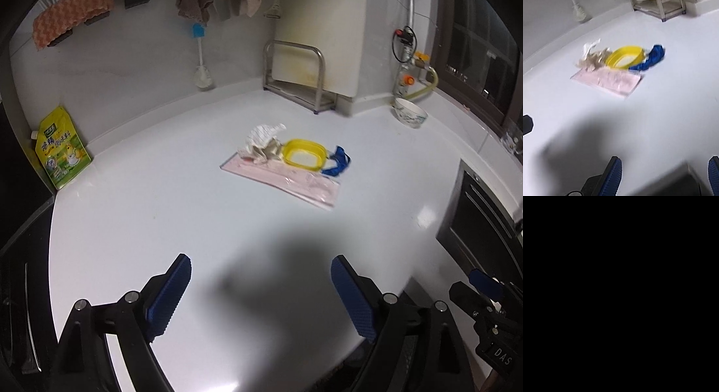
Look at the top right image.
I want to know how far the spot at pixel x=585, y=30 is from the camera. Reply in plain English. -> That's 0.636 metres.
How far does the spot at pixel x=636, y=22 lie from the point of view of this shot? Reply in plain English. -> The camera is 0.543 metres from the spot at pixel x=636, y=22.
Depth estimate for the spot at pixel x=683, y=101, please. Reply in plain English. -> Looks like 0.254 metres.
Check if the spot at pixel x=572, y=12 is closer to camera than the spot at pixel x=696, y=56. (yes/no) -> No
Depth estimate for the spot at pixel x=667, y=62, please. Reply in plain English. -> Its depth is about 0.334 metres.
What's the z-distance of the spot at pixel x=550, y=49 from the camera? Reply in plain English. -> That's 0.629 metres.
